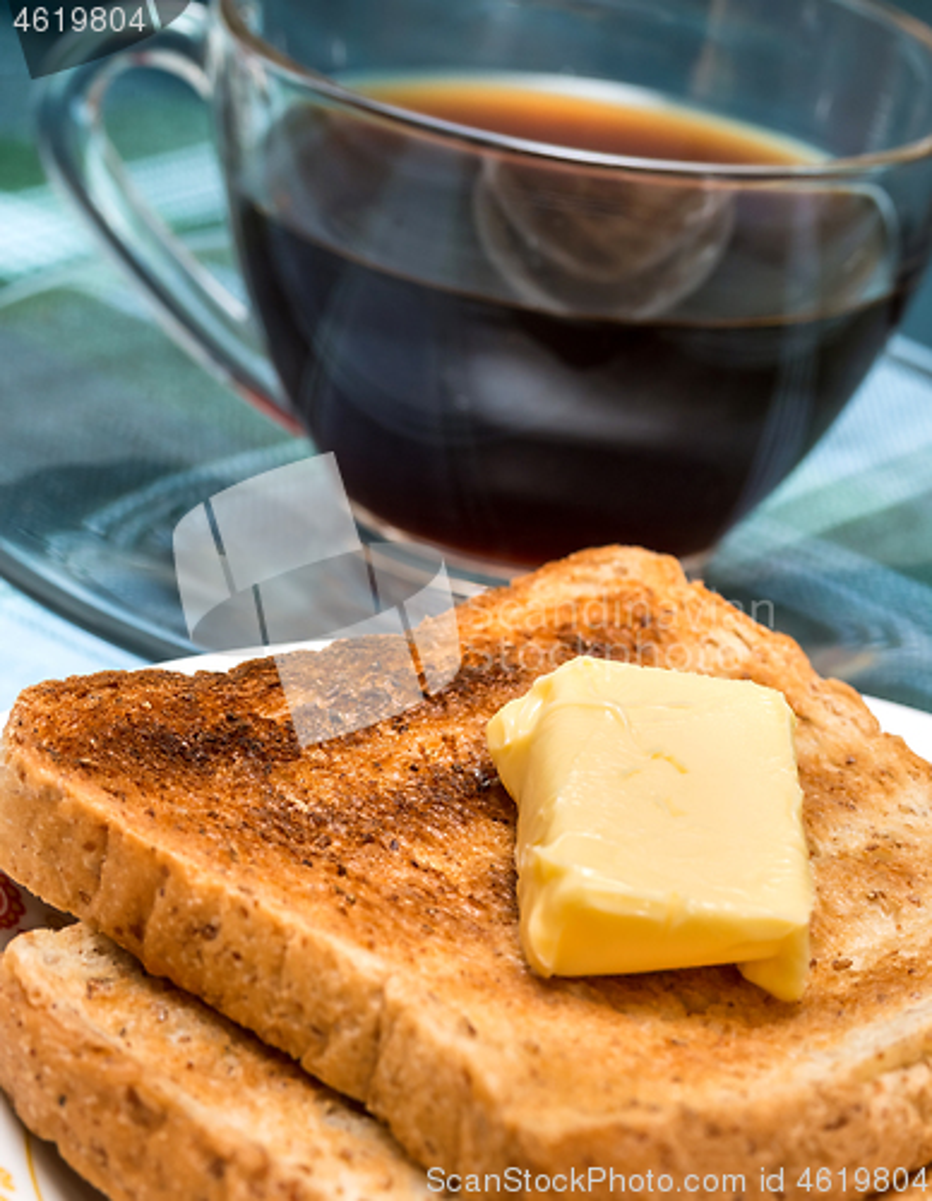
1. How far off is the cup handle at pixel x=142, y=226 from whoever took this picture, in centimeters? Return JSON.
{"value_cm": 26.7}
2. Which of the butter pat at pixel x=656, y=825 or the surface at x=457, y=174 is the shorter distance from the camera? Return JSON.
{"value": "butter pat at pixel x=656, y=825"}
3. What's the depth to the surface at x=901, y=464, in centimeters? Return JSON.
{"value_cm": 29.3}
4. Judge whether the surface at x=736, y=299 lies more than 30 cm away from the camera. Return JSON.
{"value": false}
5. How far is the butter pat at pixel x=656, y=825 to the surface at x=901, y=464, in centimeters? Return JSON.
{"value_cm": 13.7}
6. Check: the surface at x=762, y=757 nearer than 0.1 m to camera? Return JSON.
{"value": false}
